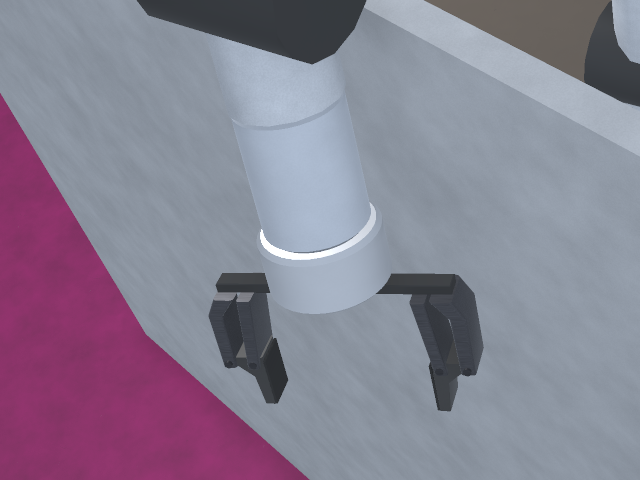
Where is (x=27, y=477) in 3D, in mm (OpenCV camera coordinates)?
(-398, 323, 1711)

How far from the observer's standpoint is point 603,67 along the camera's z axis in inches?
36.75

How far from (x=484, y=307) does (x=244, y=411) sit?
0.911 metres

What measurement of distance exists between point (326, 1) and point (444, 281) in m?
0.165

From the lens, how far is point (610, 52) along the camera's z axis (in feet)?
3.043

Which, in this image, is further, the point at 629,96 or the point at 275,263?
the point at 629,96

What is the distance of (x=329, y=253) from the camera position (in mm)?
618

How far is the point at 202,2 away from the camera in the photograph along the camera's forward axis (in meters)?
0.542

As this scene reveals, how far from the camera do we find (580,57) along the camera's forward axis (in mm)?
1095

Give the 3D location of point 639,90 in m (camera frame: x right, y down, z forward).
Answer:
(0.236, -0.110, 0.926)

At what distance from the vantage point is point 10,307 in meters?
1.908

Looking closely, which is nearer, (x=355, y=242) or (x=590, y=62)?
(x=355, y=242)

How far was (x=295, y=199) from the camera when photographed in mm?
601

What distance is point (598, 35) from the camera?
0.932 m

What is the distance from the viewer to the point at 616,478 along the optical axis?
31.06 inches

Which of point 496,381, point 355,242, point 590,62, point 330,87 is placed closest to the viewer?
point 330,87

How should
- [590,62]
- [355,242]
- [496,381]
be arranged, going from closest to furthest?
[355,242] < [496,381] < [590,62]

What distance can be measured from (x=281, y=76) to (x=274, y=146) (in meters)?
0.037

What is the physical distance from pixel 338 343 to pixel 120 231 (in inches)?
18.32

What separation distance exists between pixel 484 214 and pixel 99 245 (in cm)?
101.2

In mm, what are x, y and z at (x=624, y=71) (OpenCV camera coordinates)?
(224, -124, 924)

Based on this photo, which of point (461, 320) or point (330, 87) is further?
point (461, 320)

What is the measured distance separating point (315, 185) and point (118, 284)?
3.754ft
